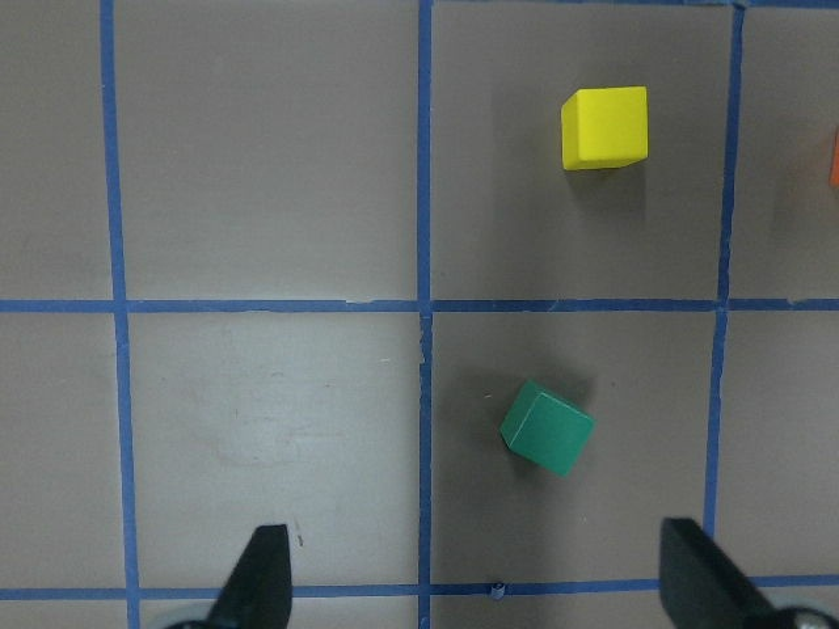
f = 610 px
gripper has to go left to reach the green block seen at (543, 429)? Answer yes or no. no
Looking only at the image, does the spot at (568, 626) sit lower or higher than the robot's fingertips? lower
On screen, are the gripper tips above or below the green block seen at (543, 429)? below
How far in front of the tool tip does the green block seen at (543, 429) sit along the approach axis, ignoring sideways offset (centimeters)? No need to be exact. 28 cm
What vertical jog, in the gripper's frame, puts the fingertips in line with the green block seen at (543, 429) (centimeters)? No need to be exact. 6 cm down
